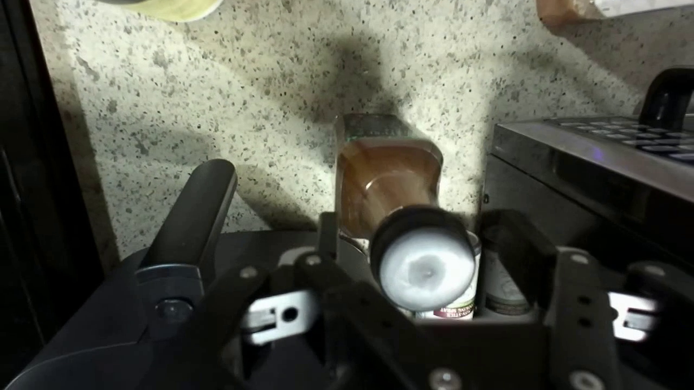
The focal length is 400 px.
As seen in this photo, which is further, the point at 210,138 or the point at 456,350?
the point at 210,138

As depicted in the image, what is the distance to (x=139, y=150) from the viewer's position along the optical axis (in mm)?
338

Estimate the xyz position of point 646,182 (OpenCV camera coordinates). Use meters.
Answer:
(0.130, -0.006, 0.175)

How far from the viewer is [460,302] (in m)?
0.351

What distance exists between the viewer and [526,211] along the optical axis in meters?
0.281

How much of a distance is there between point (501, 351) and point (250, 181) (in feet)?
0.974

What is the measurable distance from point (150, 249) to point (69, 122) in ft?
0.607

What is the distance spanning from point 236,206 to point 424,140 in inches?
7.84

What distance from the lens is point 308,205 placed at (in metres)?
0.366

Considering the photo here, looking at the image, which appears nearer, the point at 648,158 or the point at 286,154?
the point at 648,158

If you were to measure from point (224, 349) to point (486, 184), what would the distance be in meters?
0.304

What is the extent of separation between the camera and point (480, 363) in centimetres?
8.4

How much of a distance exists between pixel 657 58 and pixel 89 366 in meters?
0.478

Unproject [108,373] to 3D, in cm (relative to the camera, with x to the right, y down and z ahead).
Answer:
(-12.6, 9.3, 20.8)

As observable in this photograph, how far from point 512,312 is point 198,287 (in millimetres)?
278

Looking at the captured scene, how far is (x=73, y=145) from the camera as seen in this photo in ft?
1.094

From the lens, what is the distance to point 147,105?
327 mm

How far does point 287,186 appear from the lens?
358 millimetres

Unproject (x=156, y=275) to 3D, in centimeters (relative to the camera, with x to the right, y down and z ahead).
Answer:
(-10.1, 4.2, 20.8)

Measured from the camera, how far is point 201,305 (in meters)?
0.101

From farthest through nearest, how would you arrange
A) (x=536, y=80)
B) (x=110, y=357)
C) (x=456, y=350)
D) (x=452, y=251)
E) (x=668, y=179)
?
(x=536, y=80) > (x=110, y=357) > (x=668, y=179) > (x=452, y=251) > (x=456, y=350)

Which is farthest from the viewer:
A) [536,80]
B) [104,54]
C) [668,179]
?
[536,80]

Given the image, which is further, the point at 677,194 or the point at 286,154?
the point at 286,154
